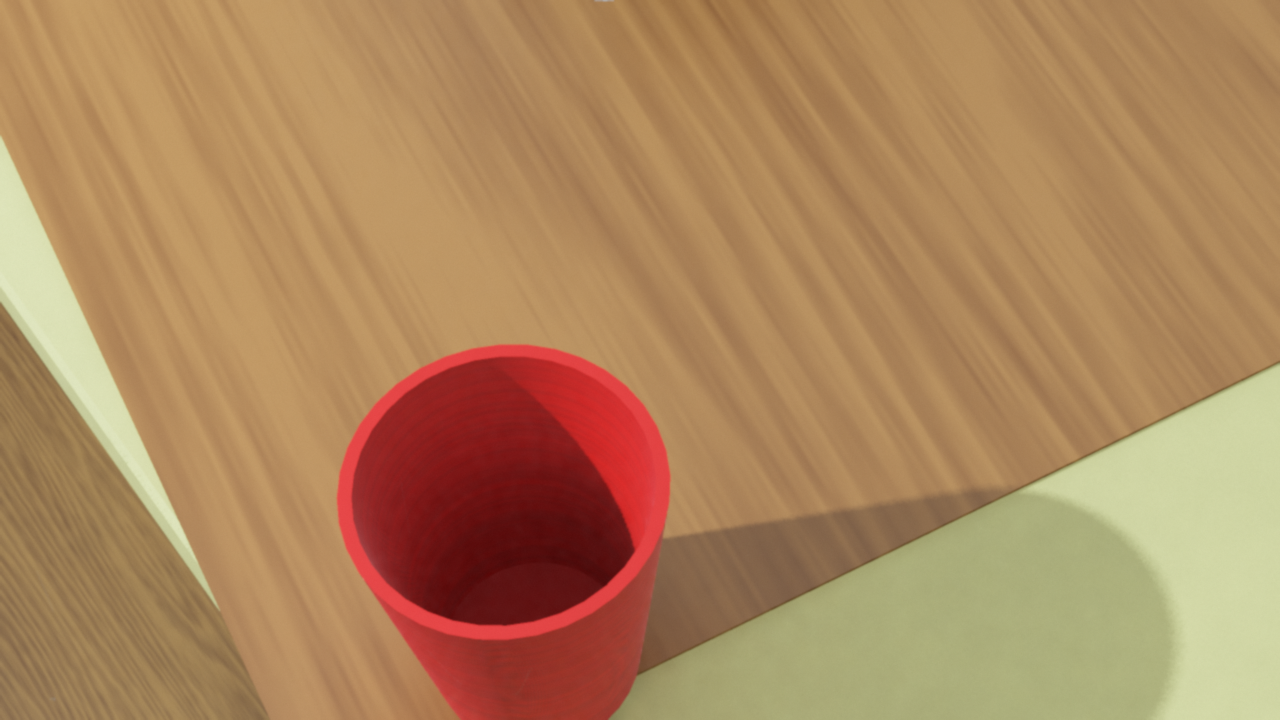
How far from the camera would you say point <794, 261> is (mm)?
The camera is 634 mm from point <794, 261>.

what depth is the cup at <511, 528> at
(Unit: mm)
Close to 577 mm.

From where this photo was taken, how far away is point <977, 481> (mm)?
Maybe 598 mm.

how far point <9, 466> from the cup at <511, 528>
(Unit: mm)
Looks like 1072 mm.

